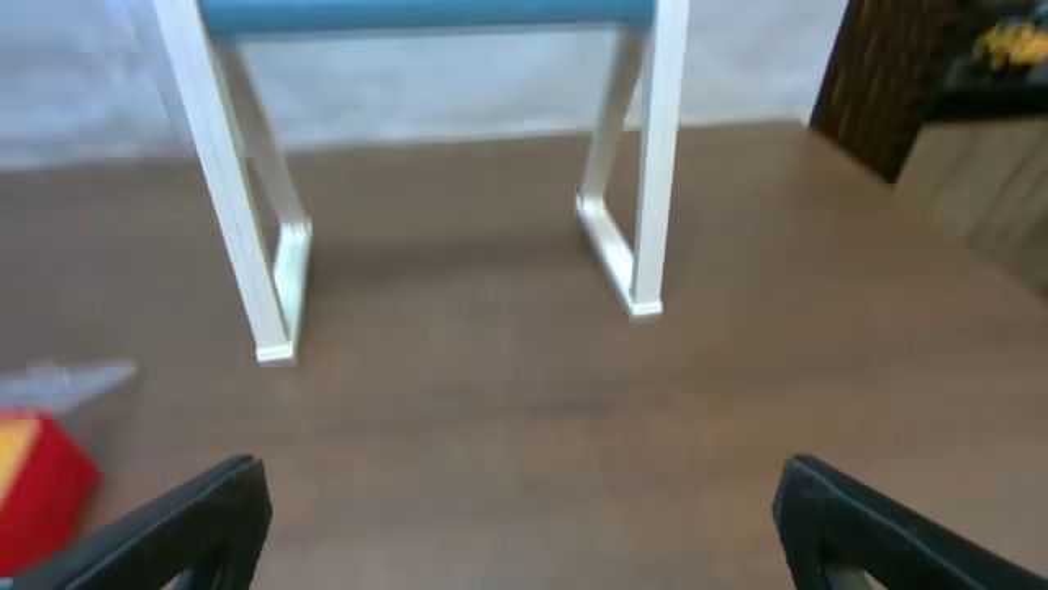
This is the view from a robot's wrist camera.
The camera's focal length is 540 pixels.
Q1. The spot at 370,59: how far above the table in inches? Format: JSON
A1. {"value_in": 3.8}

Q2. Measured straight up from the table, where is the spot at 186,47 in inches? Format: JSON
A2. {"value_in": 8.2}

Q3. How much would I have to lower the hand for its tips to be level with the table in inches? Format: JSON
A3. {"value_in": 8.8}

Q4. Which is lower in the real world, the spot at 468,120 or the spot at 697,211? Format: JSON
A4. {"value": "spot at 697,211"}

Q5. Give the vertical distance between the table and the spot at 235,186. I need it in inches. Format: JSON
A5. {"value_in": 5.3}

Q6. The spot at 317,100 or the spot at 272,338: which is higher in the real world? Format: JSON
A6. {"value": "spot at 317,100"}

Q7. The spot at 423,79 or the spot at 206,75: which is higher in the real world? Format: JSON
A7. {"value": "spot at 206,75"}

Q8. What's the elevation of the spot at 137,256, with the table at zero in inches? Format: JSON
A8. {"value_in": 0.0}

